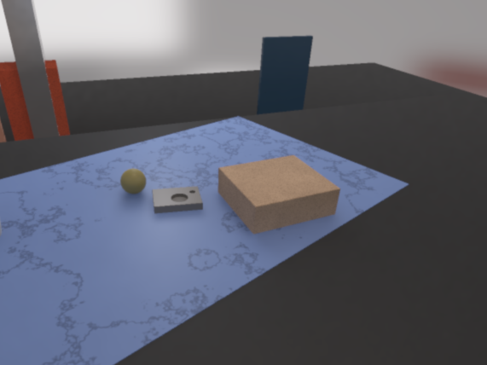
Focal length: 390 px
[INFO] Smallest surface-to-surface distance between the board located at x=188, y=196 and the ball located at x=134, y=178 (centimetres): 1.3
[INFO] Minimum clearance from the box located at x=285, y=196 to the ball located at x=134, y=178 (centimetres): 11.3
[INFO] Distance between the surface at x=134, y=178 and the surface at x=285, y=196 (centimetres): 23.0
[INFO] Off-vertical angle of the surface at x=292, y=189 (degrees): 90
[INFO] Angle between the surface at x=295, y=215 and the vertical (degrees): 0
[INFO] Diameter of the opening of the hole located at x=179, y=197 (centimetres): 2.6
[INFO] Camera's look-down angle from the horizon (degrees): 28
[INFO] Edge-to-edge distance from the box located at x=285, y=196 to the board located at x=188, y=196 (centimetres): 3.2
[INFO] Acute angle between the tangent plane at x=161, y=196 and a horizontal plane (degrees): 0
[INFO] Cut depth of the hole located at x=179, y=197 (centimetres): 0.6
